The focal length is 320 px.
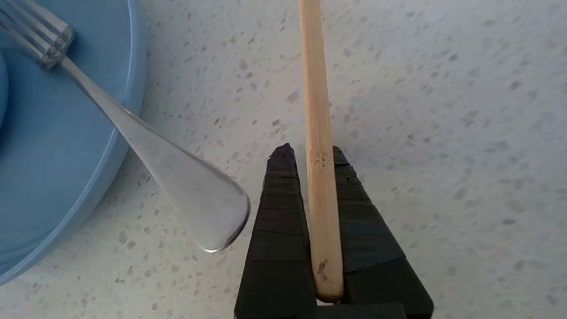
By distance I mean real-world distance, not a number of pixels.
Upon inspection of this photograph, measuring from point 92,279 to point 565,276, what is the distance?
0.619 ft

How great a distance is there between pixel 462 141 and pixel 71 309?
0.189 metres

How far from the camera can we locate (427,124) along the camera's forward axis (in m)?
0.119

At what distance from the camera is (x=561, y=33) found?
11.2 cm

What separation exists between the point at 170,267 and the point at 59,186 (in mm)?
77

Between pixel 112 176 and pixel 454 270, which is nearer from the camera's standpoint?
pixel 454 270

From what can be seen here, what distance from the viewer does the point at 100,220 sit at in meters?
0.158

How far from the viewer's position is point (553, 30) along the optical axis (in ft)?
0.371

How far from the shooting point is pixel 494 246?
0.104m

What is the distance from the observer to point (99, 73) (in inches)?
6.69

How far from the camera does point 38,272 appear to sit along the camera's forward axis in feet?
0.537

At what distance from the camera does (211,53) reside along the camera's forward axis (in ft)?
0.519

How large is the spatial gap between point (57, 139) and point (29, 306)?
0.087 meters

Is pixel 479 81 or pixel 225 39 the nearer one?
pixel 479 81

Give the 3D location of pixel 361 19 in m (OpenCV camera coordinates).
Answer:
(0.033, -0.059, 0.137)

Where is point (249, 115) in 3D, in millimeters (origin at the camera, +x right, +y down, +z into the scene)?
(-15, -19, 144)

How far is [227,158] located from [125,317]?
0.281ft

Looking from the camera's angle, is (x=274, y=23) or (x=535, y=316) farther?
(x=274, y=23)

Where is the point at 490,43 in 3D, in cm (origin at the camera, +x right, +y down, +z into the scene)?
(7.6, -4.3, 11.9)

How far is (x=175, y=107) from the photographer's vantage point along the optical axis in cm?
15.8

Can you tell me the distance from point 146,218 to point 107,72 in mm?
81
